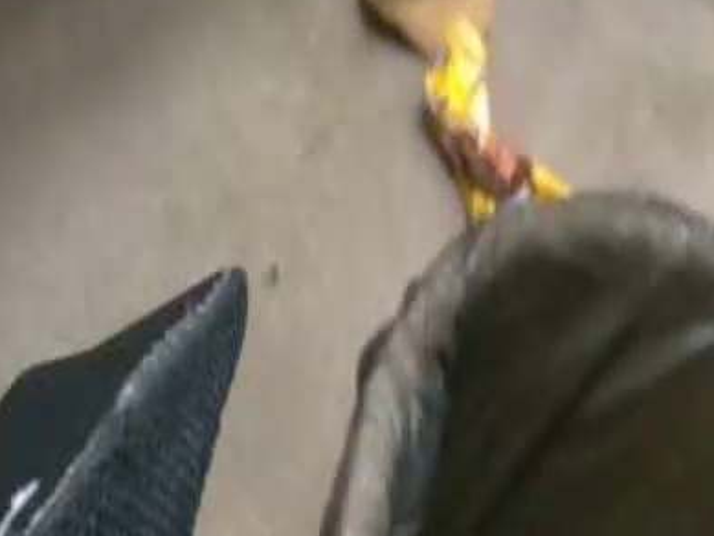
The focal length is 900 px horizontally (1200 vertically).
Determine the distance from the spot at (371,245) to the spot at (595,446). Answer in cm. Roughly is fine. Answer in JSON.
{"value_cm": 33}
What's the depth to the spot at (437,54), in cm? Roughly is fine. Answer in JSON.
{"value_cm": 74}
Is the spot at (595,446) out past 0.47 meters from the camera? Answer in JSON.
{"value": false}
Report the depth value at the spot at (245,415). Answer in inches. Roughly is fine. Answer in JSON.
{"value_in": 20}
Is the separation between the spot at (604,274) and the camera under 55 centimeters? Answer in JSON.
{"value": true}
